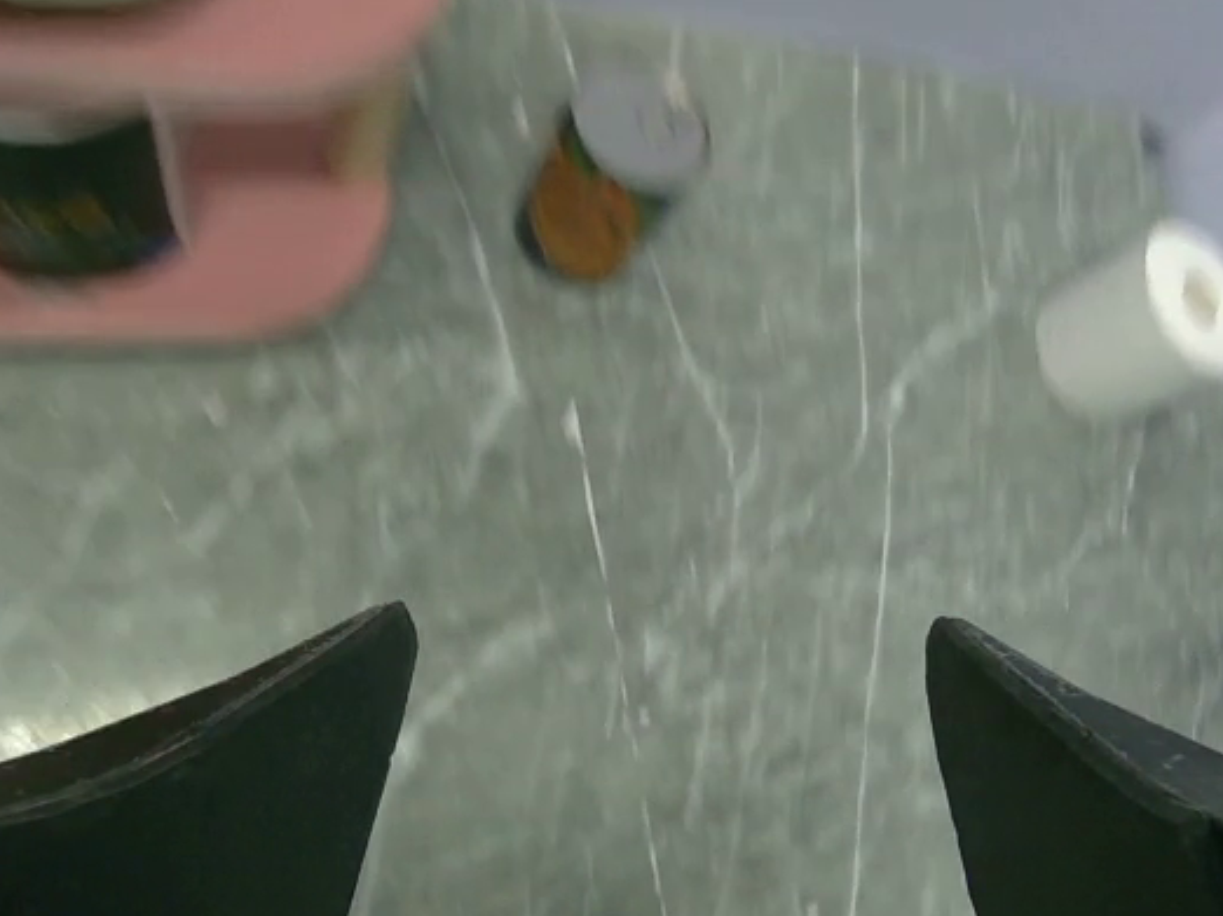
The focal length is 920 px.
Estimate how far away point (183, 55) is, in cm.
26.8
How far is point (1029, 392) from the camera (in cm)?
68.2
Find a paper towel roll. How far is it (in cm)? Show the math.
Position in the image: (1156, 324)
Edge pixels: (1116, 257), (1168, 398)
Apparent size = sqrt((1168 - 1116)^2 + (398 - 257)^2) = 150 px
Real size: about 10.6 cm
Depth = focal length * real size / apparent size = 920 * 10.6 / 150 = 65.0 cm
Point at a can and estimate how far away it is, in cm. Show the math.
Position in the image: (629, 144)
Edge pixels: (543, 269), (674, 80)
Apparent size = sqrt((674 - 543)^2 + (269 - 80)^2) = 230 px
Real size: about 12.1 cm
Depth = focal length * real size / apparent size = 920 * 12.1 / 230 = 48.4 cm
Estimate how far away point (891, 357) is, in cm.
63.0
